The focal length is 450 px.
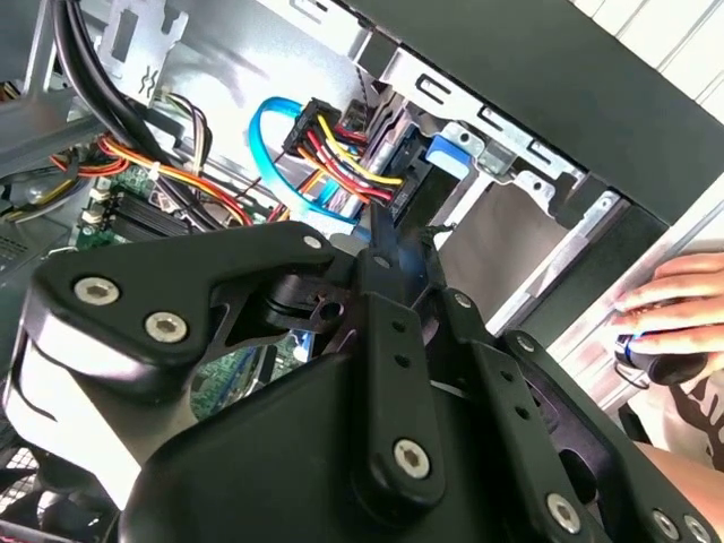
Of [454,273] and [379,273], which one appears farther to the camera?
[454,273]

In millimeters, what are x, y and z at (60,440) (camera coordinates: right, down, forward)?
(-51, 29, 75)

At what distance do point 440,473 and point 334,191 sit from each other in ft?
0.634

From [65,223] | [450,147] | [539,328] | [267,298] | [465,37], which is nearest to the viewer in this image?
[267,298]

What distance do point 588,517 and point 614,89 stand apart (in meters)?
0.132

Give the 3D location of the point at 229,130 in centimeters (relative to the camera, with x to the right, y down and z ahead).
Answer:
(-9.5, -10.0, 32.2)

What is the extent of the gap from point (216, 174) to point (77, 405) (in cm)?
29.2

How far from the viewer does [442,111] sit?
0.500ft

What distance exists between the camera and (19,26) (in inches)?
9.84

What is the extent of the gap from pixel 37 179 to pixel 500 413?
0.370m

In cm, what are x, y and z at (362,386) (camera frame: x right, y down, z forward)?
(0.0, 2.0, 7.6)

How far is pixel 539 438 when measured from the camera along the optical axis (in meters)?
0.078

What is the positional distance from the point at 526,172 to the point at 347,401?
130 mm

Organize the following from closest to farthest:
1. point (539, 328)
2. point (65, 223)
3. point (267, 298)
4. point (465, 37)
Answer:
point (267, 298) < point (465, 37) < point (539, 328) < point (65, 223)

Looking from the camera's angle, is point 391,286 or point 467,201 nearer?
point 391,286

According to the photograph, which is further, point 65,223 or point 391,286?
point 65,223

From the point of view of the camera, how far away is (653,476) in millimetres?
87

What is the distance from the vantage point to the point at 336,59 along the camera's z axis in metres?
0.297

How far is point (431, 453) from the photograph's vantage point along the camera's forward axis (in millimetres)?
66

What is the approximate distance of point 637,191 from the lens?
0.523 ft

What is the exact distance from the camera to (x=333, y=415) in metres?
0.073

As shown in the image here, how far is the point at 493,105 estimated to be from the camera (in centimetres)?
15.0

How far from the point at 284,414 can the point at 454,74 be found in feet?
0.390
